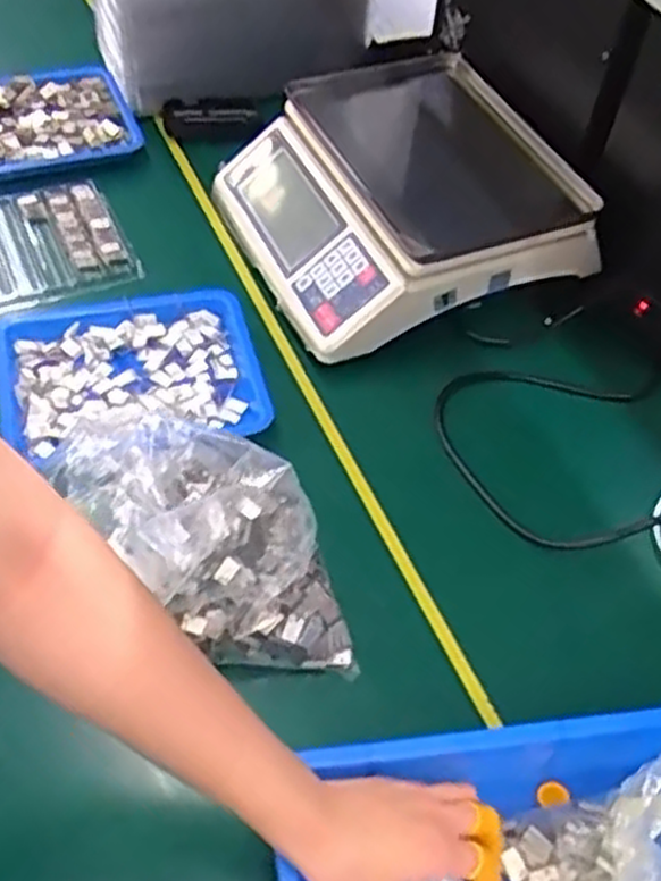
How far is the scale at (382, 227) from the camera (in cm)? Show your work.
Edge pixels: (247, 259), (555, 151)
True span ~ 32.6 cm
Span in the image = sqrt((555 - 247)**2 + (259 - 151)**2) = 326 px
Focal length ~ 900 px
Depth = focal length * true span / span in the image = 900 * 32.6 / 326 = 90.0 cm
